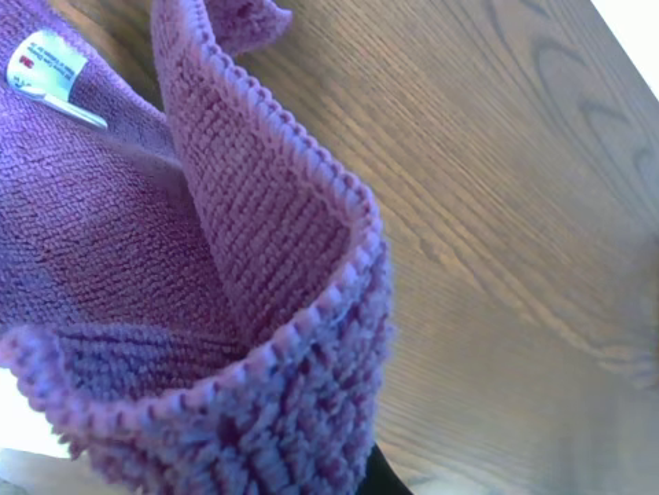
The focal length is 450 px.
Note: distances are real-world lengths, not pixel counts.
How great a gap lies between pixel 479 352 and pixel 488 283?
0.222 feet

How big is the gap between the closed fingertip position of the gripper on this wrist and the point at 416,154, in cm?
31.3

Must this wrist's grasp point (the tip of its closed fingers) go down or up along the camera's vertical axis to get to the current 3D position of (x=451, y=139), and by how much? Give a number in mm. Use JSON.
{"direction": "up", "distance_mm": 129}

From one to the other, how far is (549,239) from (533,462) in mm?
251

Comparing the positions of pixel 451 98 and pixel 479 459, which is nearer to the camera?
pixel 451 98

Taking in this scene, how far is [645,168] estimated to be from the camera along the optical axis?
1.961ft

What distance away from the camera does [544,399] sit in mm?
512

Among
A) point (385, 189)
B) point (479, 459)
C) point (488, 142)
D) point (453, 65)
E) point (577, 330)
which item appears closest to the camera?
point (385, 189)

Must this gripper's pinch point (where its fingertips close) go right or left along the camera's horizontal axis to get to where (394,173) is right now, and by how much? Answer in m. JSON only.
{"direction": "right", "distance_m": 0.059}

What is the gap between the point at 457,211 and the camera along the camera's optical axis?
410 millimetres

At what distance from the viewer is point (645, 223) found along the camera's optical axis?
2.000ft

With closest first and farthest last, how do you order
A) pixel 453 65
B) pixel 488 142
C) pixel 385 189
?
1. pixel 385 189
2. pixel 453 65
3. pixel 488 142

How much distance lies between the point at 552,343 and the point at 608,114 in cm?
27.5

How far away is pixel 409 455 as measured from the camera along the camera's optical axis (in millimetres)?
403

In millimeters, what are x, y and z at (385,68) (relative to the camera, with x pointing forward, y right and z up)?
(351, 43, 140)

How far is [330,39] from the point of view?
32.2 cm

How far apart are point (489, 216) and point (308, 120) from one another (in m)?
0.213

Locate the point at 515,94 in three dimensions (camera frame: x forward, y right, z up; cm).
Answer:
(44.1, 17.9, 14.8)

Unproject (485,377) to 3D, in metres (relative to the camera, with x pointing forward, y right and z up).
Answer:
(0.451, 0.154, -0.129)

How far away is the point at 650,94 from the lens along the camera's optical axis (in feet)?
1.932

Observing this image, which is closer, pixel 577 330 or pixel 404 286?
pixel 404 286

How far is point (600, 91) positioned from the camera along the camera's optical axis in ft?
1.718

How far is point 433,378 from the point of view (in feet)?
1.345

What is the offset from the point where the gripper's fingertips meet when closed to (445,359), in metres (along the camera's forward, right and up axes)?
(0.322, 0.113, -0.069)

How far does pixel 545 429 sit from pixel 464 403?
15.2cm

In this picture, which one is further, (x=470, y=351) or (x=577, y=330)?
(x=577, y=330)

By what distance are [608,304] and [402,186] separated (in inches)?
14.62
